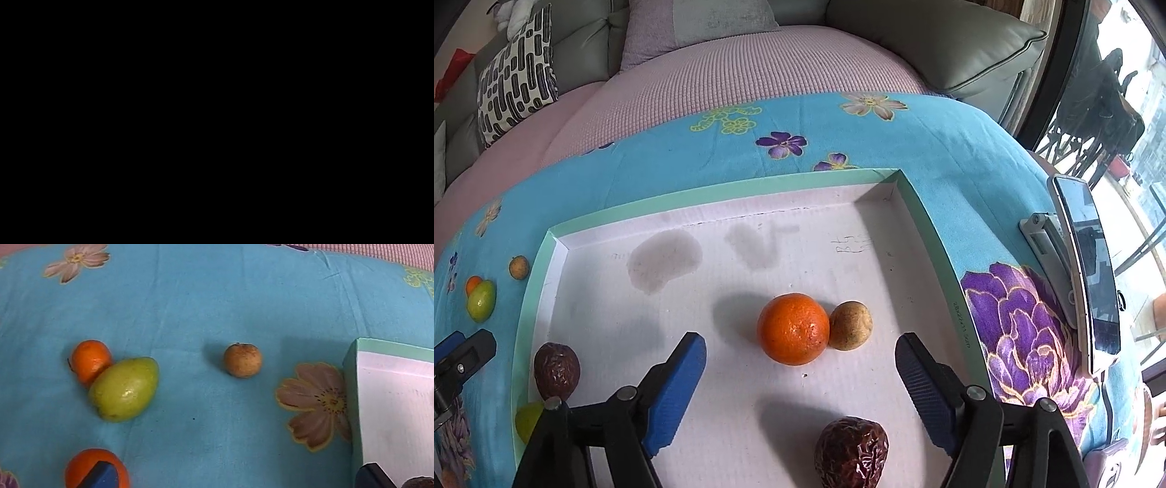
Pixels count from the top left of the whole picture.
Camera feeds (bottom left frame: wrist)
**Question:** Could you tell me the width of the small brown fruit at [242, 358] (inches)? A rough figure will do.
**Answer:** Approximately 1 in.

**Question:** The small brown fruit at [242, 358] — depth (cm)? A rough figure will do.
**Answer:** Approximately 19 cm.

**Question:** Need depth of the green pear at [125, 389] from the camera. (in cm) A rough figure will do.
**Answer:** Approximately 17 cm.

